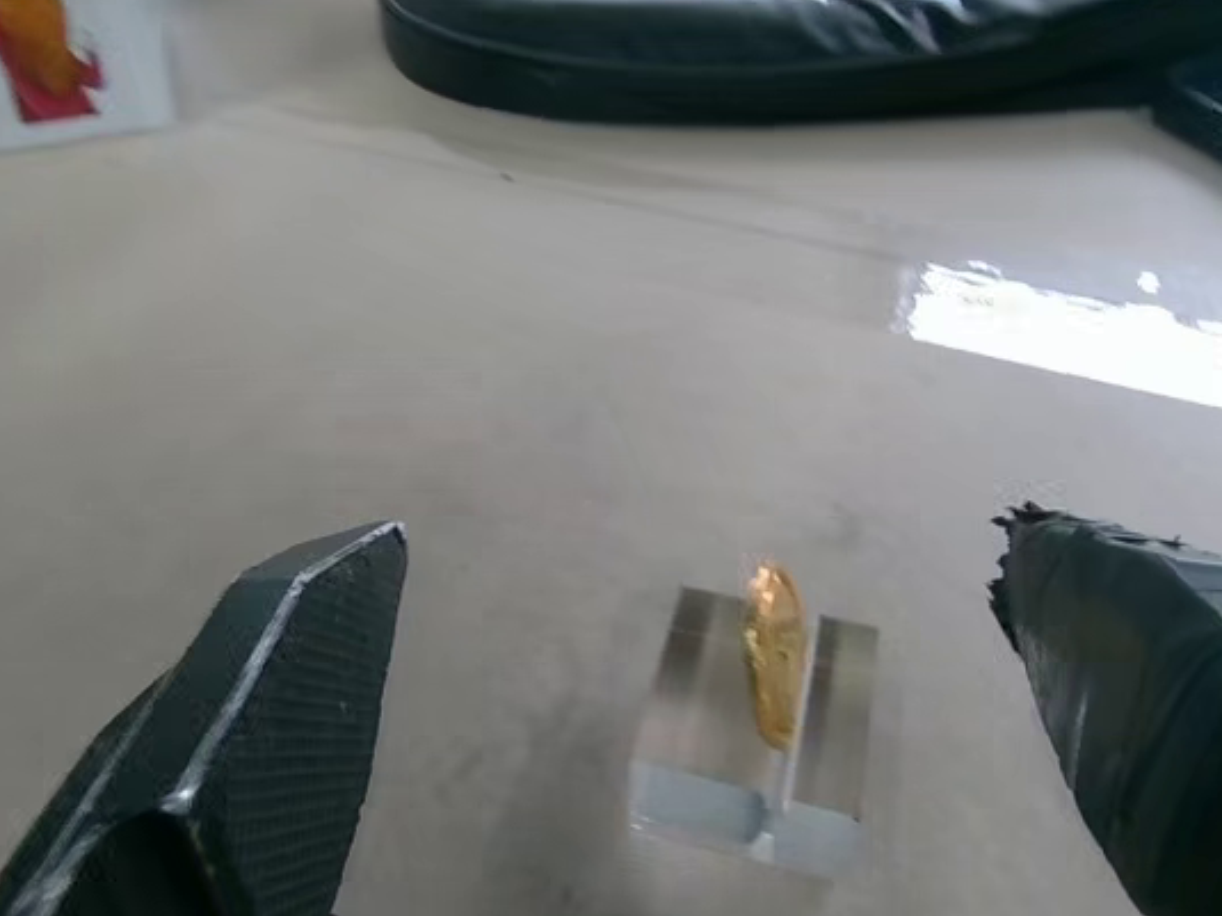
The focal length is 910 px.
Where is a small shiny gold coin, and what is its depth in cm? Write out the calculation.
Location: (773, 604)
Endpoints: (774, 565), (774, 748)
Size in pixels = 748 - 565 = 183 px
Physical size ≈ 2.6 cm
Depth = focal length × physical size / size in pixels = 910 × 2.6 / 183 = 12.9 cm
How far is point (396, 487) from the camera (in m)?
0.17
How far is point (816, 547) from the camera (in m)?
0.16
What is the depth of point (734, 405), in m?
0.19
